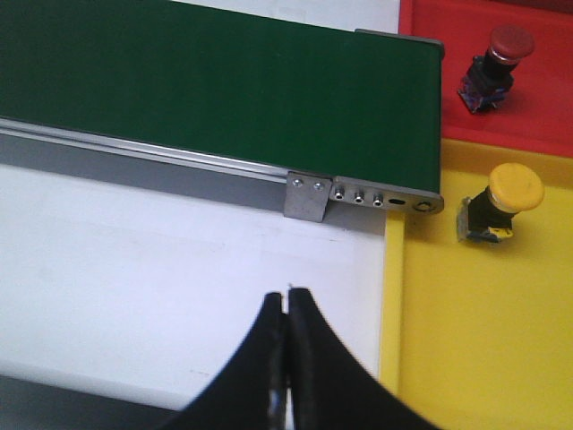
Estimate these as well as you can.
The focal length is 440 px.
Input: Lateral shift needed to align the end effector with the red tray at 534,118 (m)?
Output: 0.241 metres to the right
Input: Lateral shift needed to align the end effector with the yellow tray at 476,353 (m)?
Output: 0.139 metres to the right
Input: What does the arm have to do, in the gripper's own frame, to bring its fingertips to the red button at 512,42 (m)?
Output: 0.188 metres to the right, 0.067 metres up, 0.304 metres forward
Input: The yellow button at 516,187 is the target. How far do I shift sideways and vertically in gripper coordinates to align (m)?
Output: 0.159 metres to the right, 0.028 metres down
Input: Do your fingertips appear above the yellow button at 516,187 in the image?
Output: no
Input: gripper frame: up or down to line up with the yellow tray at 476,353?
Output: down
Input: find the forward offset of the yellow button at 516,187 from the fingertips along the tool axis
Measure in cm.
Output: 20.1 centimetres
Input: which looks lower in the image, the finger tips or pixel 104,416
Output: pixel 104,416
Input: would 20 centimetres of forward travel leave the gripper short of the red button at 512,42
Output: yes
